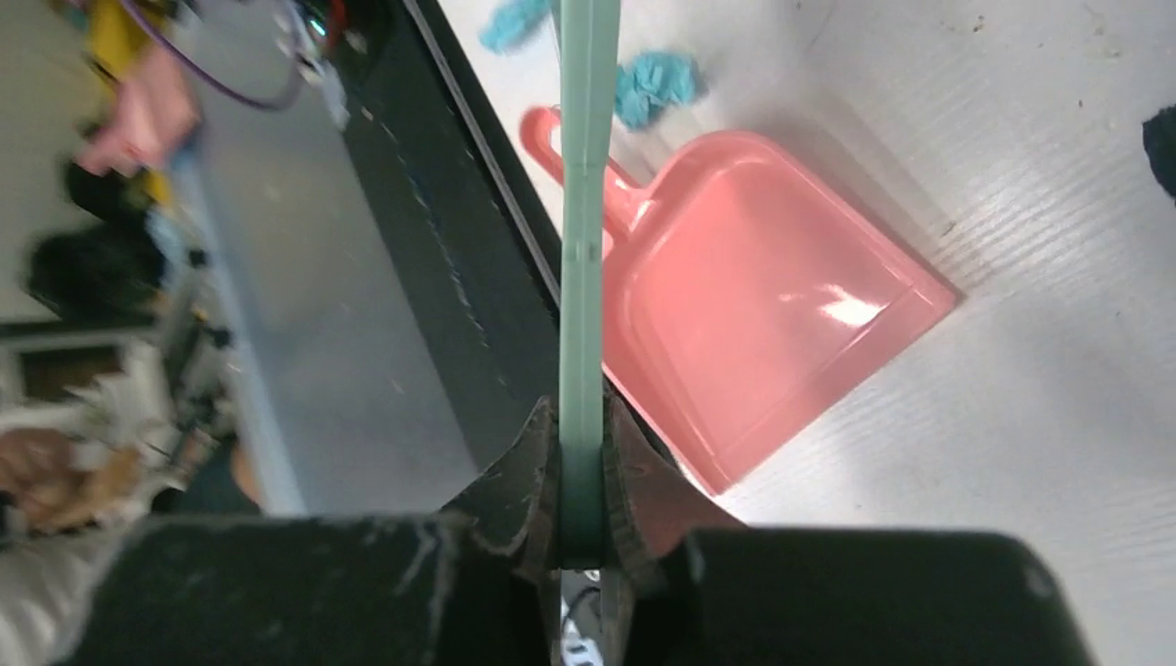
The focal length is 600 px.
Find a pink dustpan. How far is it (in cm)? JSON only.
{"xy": [770, 299], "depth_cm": 27.9}
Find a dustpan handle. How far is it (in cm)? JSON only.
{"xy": [541, 118], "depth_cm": 30.6}
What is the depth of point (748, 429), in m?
0.292
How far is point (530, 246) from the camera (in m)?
0.396
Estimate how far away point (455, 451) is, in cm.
45.8
